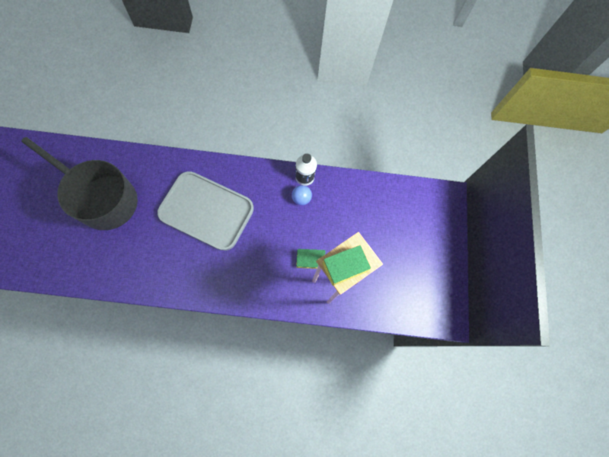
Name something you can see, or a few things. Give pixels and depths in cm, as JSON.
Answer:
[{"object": "tray", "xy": [205, 210], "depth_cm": 130.5}, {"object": "sponge", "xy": [346, 265], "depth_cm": 92.3}, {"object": "pot", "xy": [93, 191], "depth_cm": 130.5}]

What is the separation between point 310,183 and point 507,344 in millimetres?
762

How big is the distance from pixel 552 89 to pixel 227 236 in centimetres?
203.7

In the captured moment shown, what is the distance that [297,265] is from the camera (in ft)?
4.075

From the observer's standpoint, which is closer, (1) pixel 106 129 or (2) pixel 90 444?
(2) pixel 90 444

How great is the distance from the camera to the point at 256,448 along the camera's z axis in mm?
1903

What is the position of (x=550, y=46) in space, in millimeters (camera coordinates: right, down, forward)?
(1487, -1104, 2359)

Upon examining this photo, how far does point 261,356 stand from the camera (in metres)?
2.027

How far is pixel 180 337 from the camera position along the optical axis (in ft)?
6.679

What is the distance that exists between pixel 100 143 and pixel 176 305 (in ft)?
2.092

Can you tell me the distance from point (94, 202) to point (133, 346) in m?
1.015

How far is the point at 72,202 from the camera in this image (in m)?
1.257

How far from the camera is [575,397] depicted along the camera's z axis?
80.39 inches

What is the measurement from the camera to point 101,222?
3.916 feet

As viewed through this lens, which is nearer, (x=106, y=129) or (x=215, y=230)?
(x=215, y=230)

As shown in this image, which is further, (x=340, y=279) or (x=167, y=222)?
(x=167, y=222)

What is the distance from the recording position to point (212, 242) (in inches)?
50.16

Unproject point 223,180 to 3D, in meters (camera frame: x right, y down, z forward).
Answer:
(-0.279, -0.164, 1.342)
